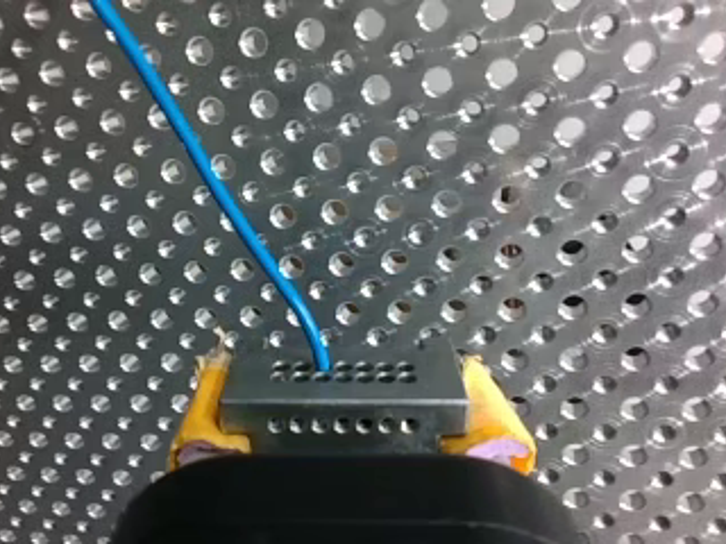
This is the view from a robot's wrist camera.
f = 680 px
Distance of the dark connector at <343, 415> from the lens in centimeters? Return JSON.
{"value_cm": 11.1}
What's the range from the camera to point <241, 490> in centimeters? Return JSON.
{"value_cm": 8.1}
So how far is the dark connector at <343, 415> from point <166, 57> in centimeters? Return JSON.
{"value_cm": 17.4}
If you measured straight from point <78, 107> to point <241, 490> with a ruler, what would you get in centimeters? Return JSON.
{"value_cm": 21.3}
What is the distance between point <575, 26> and point <561, 153>, measured point to point in centimeters? Return JSON.
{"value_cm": 3.8}
Judging from the image, how far is point <482, 177> from point <684, 393> in centimeters? Return JSON.
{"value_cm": 10.4}
